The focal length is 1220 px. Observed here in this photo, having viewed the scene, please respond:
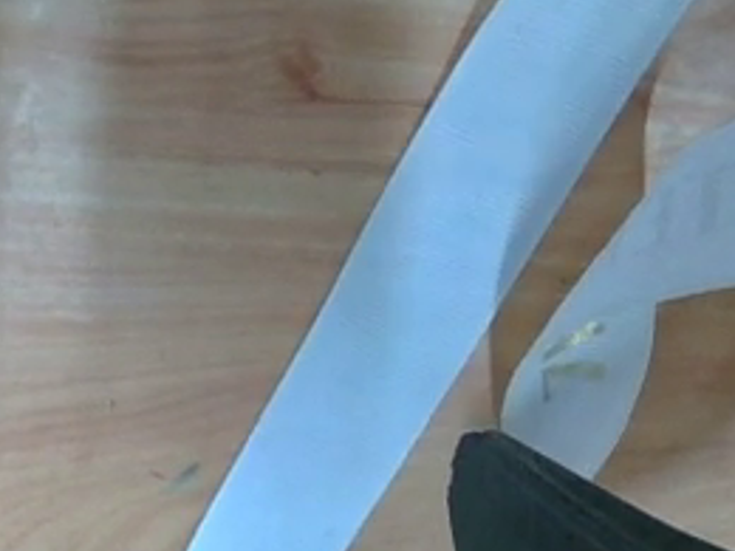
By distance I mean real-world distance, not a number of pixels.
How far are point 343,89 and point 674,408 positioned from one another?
7.2 centimetres

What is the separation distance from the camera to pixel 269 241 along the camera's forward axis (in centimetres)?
18.0

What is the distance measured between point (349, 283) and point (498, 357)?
0.085ft

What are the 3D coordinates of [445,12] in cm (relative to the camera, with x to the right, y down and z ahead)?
(0.9, -3.5, 16.9)

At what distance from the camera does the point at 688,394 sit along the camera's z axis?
0.645 ft

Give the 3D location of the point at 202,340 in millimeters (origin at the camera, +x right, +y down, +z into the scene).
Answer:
(-26, 10, 187)

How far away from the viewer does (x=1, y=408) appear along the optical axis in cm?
18.9

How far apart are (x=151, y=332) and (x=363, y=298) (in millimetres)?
32

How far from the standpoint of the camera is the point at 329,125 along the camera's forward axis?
174 mm

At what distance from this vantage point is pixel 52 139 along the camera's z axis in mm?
171

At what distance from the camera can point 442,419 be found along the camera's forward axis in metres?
0.196

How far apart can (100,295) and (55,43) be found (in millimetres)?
39

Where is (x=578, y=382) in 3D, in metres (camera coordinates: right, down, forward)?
(0.030, 0.016, 0.193)

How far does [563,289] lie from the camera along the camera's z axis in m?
0.188

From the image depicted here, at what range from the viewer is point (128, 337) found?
0.608ft

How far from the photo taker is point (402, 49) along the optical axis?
17.0 cm
